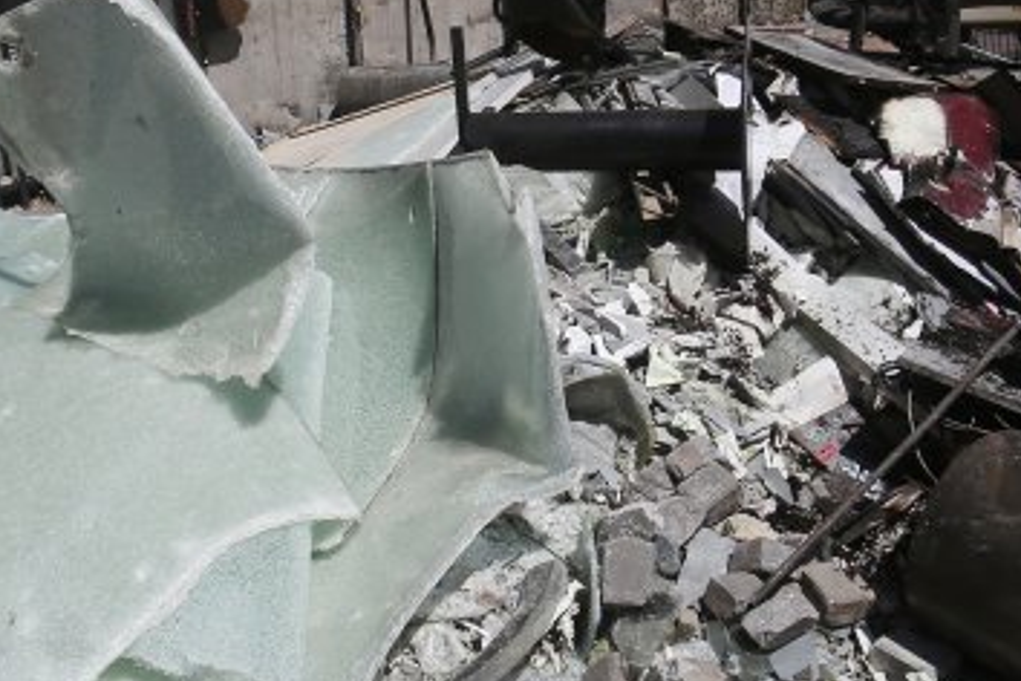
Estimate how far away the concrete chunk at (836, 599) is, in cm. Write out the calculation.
Endpoints: (817, 561), (857, 623)
True span ≈ 18.2 cm
Span in the image = sqrt((857 - 817)^2 + (623 - 561)^2) = 74 px
Focal length ≈ 1300 px
Distance from the camera = focal length * true span / span in the image = 1300 * 18.2 / 74 = 319.7 cm
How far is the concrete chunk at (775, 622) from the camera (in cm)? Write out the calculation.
Endpoints: (746, 642), (810, 600)
True span ≈ 18.1 cm
Span in the image = sqrt((810 - 746)^2 + (642 - 600)^2) = 77 px
Distance from the camera = focal length * true span / span in the image = 1300 * 18.1 / 77 = 305.6 cm
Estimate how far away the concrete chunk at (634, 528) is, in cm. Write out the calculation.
Endpoints: (597, 536), (671, 542)
True span ≈ 18.9 cm
Span in the image = sqrt((671 - 597)^2 + (542 - 536)^2) = 74 px
Distance from the camera = focal length * true span / span in the image = 1300 * 18.9 / 74 = 332.0 cm
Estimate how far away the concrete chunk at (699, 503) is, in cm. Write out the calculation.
Endpoints: (660, 529), (736, 476)
True span ≈ 25.0 cm
Span in the image = sqrt((736 - 660)^2 + (529 - 476)^2) = 93 px
Distance from the camera = focal length * true span / span in the image = 1300 * 25.0 / 93 = 349.5 cm
